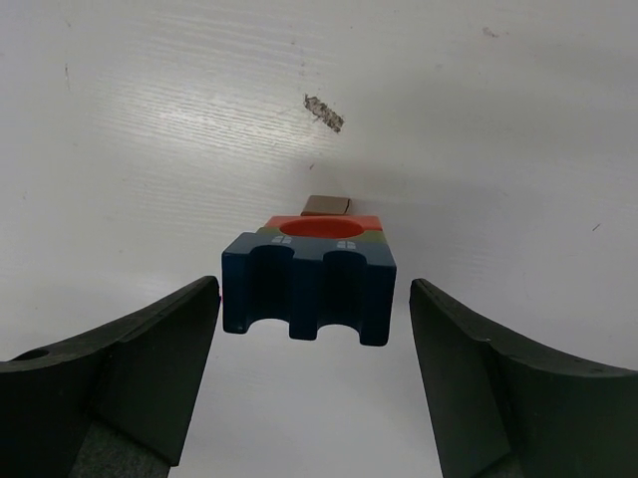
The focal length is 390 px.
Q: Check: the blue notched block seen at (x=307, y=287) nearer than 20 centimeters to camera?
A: Yes
